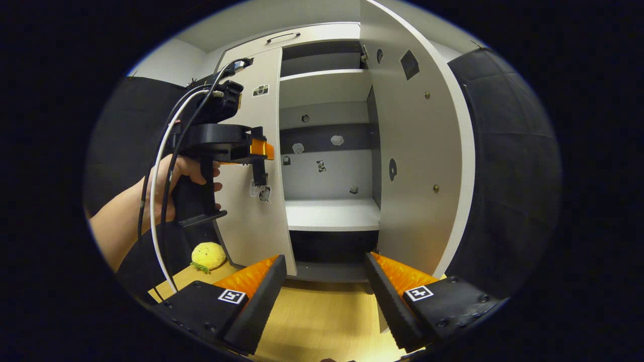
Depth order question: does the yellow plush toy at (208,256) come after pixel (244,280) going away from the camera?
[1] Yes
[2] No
[1]
